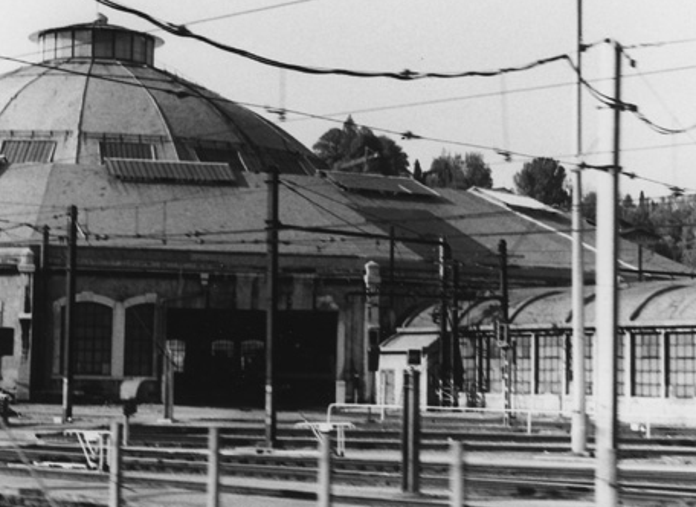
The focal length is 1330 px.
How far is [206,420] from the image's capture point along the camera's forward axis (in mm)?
43596

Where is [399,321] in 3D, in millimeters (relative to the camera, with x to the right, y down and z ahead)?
(2145, 2848, 55852)

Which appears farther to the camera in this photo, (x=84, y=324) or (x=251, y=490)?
(x=84, y=324)

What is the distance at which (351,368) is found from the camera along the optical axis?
5487 centimetres

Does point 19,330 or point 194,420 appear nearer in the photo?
point 194,420

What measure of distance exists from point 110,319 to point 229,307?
4800mm

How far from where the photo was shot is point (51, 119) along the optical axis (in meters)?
65.1

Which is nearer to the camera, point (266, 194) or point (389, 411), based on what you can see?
point (389, 411)

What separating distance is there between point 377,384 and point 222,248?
8665mm

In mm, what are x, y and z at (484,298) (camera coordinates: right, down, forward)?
(5298, 1745, 51592)

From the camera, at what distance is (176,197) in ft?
192

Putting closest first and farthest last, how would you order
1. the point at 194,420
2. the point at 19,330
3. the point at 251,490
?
1. the point at 251,490
2. the point at 194,420
3. the point at 19,330

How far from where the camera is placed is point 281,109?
23640 millimetres

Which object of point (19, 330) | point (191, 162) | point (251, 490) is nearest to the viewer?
point (251, 490)

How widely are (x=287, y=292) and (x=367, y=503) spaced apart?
36.9m

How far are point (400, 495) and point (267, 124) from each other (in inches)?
2162

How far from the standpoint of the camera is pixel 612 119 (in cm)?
1186

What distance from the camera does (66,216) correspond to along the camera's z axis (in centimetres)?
5453

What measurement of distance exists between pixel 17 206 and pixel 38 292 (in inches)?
226

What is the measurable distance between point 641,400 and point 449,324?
34.4 ft

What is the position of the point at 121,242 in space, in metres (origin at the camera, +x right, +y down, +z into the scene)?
(-9.24, -0.47, 54.23)

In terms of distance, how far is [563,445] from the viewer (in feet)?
99.8

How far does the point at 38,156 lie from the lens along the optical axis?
205ft
